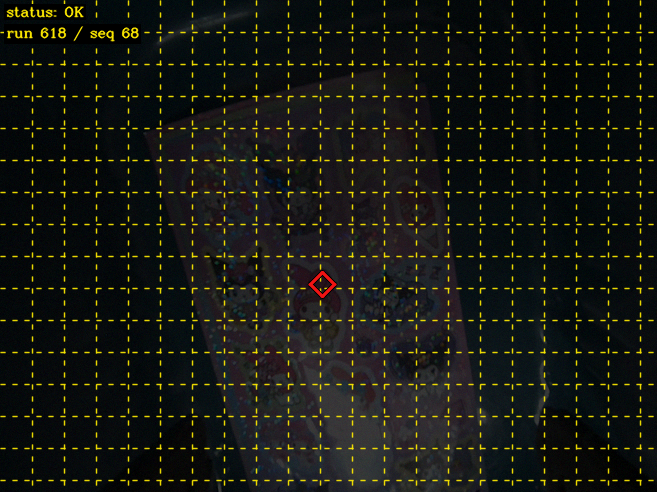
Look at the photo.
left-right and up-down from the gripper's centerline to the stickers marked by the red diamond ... 20 mm to the left, 18 mm up.
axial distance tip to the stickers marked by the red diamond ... 39 mm.
